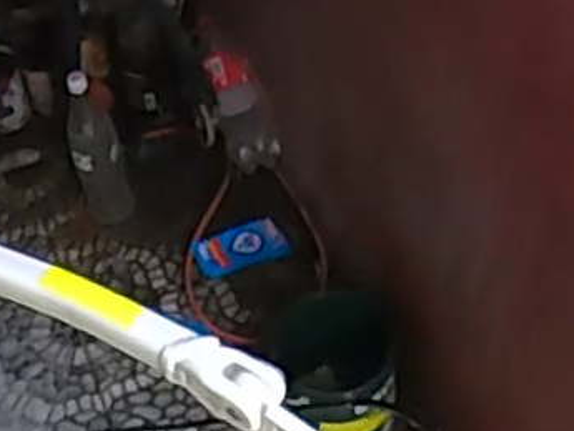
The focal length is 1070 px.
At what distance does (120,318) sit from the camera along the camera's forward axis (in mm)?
461

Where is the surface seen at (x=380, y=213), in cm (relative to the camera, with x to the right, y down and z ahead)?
(12.4, -0.2, 143.5)

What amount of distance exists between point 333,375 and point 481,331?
345 millimetres

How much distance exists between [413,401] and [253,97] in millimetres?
543

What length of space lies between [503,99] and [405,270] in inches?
19.63

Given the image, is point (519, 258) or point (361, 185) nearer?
point (519, 258)

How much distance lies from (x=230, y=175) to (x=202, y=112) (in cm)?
21.1

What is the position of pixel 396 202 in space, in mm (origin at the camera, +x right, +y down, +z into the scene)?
(139, -17, 1366)

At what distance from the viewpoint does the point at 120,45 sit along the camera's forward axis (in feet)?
6.158

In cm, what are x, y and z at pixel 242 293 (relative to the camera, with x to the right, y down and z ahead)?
(-7.2, 12.5, 171.2)

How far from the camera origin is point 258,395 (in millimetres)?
438

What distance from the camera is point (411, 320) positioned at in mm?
1435

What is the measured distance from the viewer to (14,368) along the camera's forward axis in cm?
166.5

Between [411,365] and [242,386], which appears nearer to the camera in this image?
[242,386]

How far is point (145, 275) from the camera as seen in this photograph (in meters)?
1.770

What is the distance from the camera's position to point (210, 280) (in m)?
1.731

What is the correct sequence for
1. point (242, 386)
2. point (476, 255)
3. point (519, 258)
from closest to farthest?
point (242, 386), point (519, 258), point (476, 255)

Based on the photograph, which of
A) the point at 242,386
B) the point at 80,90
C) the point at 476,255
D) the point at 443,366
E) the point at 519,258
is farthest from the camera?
the point at 80,90

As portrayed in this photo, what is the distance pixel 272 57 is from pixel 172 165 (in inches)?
19.31

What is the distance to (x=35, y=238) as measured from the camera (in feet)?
6.075

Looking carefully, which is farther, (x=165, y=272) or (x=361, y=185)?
(x=165, y=272)

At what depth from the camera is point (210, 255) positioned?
1749 millimetres

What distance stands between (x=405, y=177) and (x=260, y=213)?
52.9 centimetres
